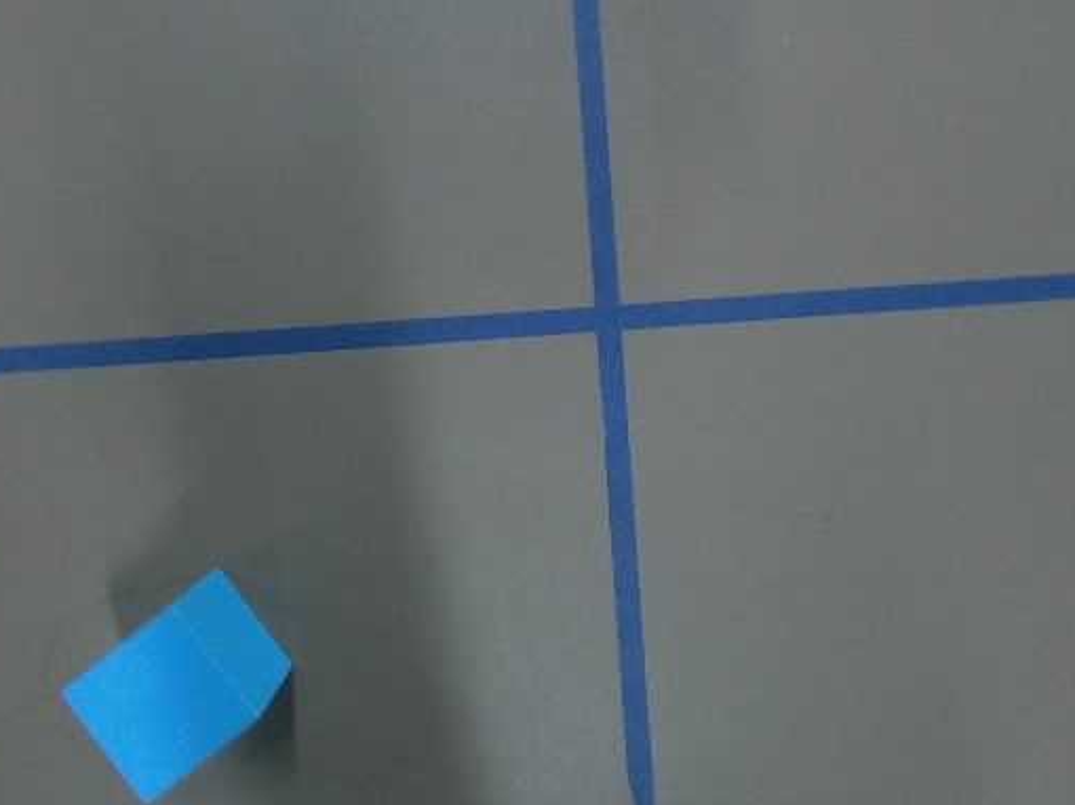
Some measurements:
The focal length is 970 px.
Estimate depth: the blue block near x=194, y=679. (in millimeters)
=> 321 millimeters from the camera.
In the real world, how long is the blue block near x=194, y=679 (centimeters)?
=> close to 6.6 centimeters
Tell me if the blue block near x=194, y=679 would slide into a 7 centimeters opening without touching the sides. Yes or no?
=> yes
